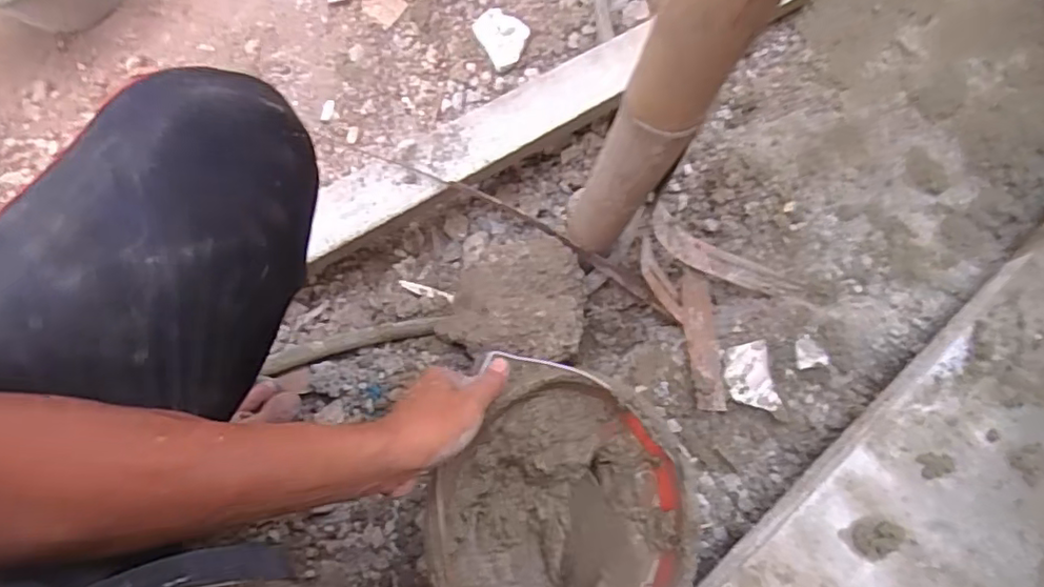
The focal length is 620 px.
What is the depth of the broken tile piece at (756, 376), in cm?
67.9
